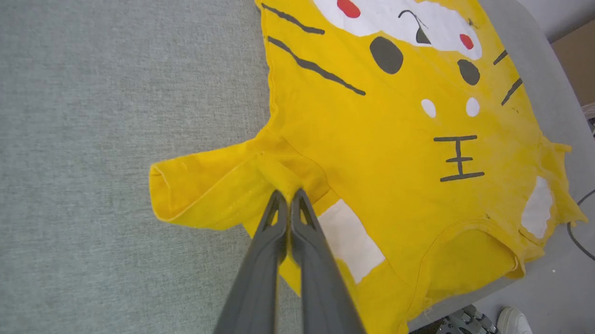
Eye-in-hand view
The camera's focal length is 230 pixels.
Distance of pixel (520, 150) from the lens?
Maybe 0.259 m.

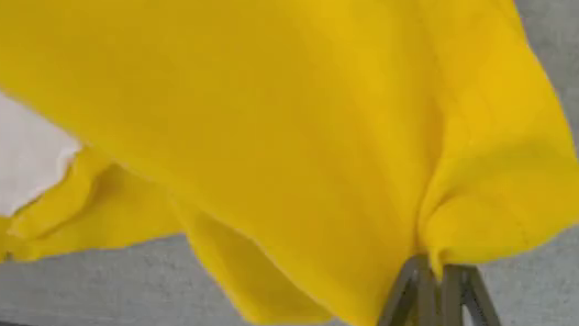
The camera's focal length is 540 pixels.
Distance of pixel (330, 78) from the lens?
Maybe 0.127 m.

